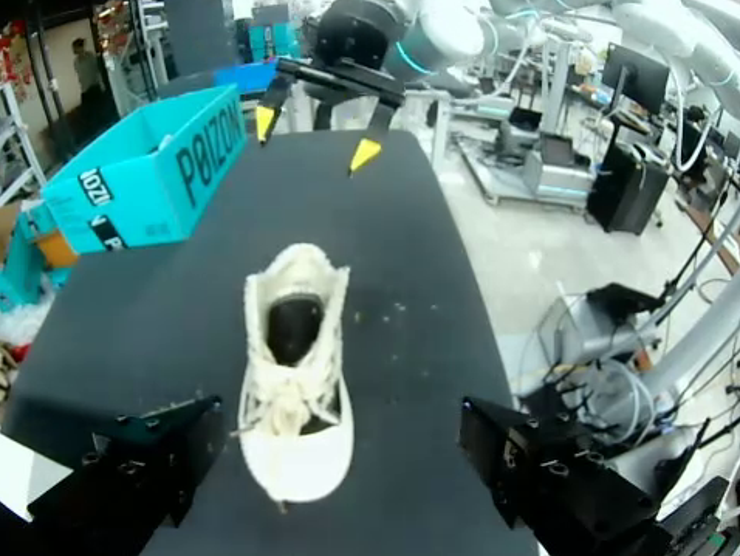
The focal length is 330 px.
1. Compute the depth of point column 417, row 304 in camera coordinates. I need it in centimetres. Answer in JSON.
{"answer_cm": 38.3}
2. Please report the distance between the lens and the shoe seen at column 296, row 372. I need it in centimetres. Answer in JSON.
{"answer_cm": 22.2}
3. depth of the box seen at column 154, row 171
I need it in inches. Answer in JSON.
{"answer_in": 14.0}
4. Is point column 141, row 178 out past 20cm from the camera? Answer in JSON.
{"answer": true}
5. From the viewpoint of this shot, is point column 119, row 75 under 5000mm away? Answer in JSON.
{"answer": true}
